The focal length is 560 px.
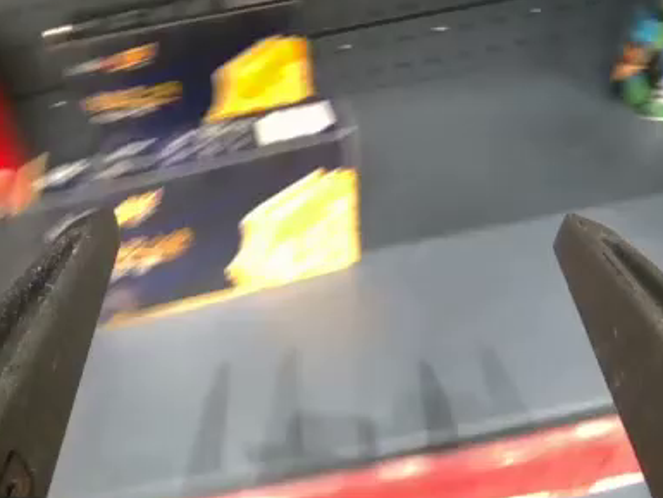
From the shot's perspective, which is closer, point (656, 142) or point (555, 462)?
point (555, 462)

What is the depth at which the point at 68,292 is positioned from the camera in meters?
0.090

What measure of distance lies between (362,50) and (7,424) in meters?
0.396

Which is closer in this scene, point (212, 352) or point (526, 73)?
point (212, 352)

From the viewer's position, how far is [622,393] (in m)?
0.099

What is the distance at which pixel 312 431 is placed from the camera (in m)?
0.272

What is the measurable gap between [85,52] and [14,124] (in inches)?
3.89

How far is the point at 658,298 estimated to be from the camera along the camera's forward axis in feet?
0.321

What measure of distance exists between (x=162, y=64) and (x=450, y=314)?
0.764ft

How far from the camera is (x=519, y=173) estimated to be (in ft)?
1.254

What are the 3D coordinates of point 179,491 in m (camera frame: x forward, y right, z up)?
(0.255, -0.071, -0.114)

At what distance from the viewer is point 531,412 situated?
277 mm

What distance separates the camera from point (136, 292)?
295 mm

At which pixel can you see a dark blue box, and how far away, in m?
(224, 230), 0.280 m

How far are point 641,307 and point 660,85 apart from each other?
36.4 cm

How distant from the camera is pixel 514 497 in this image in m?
0.283

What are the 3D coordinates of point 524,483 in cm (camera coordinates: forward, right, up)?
(27.7, 9.4, -11.4)

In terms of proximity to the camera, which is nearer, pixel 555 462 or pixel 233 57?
pixel 555 462
